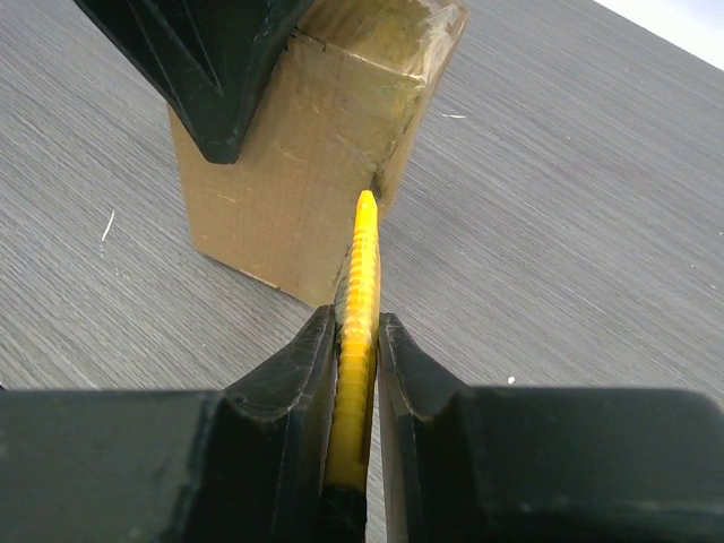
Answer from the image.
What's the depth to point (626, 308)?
32.8cm.

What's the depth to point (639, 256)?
35.7cm.

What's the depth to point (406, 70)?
12.7cm.

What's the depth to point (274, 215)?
20.5cm.

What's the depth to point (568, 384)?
28.9cm.

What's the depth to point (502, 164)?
38.1cm.

